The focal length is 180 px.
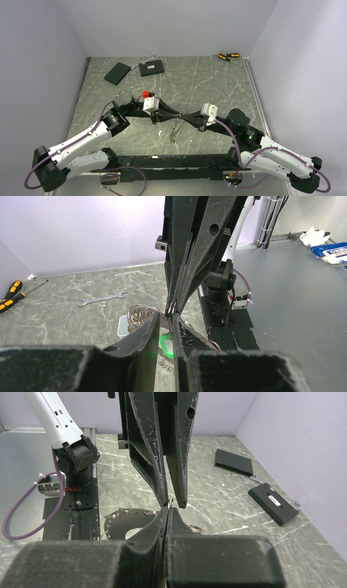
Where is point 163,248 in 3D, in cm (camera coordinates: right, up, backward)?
(-1.1, 5.4, -20.1)

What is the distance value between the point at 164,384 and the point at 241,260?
528mm

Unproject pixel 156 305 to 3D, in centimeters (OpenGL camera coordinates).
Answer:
(-5.4, -3.3, -57.4)

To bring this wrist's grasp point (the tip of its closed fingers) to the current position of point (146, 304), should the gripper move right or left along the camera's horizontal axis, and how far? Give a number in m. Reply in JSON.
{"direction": "left", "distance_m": 0.082}

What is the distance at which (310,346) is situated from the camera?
0.431 m

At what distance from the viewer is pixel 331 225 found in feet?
2.506

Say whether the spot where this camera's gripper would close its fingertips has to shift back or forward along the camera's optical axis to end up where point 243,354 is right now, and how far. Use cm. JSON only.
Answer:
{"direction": "back", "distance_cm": 11.5}

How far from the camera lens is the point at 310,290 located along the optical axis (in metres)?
0.548

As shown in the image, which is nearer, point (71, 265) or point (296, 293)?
point (296, 293)

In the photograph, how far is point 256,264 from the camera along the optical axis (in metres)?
0.660

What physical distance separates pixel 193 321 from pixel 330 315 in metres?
0.378

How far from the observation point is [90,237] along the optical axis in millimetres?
685

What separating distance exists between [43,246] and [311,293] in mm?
976

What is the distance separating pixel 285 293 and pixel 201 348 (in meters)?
0.585

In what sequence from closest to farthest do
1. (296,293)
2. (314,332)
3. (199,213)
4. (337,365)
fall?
(199,213) < (337,365) < (314,332) < (296,293)

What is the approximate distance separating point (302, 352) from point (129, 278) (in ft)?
1.914

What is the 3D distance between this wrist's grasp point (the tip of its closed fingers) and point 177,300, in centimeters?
1.6

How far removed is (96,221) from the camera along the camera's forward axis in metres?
0.642

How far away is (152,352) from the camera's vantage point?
98mm

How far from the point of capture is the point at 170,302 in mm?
151

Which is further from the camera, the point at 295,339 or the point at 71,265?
the point at 71,265

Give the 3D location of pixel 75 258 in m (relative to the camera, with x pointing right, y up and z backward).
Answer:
(-0.417, 0.154, -0.750)

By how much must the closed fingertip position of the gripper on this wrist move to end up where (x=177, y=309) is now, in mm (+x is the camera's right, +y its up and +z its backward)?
(10, 6, -1)

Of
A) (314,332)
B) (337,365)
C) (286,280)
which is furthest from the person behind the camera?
(286,280)

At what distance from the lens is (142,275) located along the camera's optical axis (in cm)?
68.5

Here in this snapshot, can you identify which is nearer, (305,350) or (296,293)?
(305,350)

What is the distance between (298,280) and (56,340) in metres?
0.790
